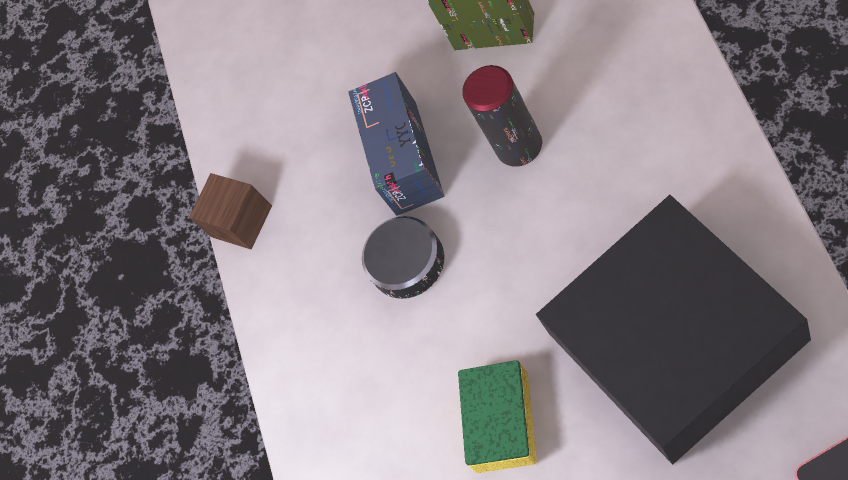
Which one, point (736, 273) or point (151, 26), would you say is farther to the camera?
point (151, 26)

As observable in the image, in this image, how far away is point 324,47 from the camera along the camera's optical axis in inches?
63.09

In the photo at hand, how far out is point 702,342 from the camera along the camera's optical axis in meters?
1.246

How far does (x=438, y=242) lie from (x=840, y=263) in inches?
30.17

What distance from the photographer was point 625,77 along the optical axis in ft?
4.772

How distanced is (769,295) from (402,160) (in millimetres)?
410

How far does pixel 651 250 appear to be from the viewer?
51.13 inches

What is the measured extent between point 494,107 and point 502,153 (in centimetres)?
9.9

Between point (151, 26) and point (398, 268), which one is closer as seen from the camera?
point (398, 268)

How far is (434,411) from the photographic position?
136.9 cm

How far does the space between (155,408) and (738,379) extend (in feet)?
3.987

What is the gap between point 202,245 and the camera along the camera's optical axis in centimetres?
228.3

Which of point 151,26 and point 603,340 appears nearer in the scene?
point 603,340

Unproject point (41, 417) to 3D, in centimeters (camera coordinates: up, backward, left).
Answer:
(-29.9, -224.7, 64.4)

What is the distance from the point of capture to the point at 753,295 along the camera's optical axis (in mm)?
1248

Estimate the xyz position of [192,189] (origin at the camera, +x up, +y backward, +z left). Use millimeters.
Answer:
(89, -2338, 406)

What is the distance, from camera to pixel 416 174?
1411 mm
